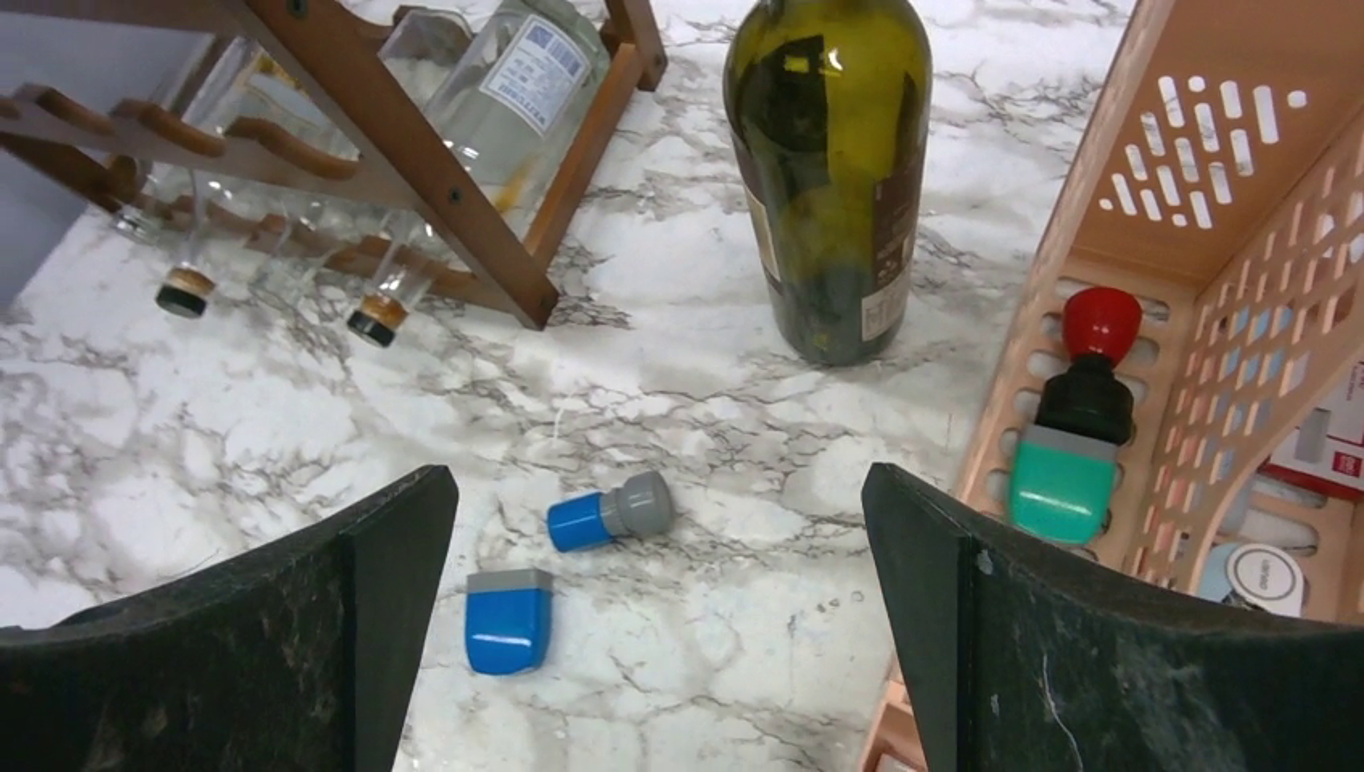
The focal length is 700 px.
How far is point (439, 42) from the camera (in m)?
0.552
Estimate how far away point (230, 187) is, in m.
0.476
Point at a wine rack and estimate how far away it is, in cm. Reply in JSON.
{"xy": [404, 176], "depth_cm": 31.8}
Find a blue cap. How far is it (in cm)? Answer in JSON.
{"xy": [509, 603], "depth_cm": 36.6}
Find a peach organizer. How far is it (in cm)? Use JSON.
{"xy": [1210, 205], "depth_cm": 31.1}
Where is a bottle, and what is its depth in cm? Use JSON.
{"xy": [825, 65], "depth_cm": 22.1}
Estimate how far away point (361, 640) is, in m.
0.106
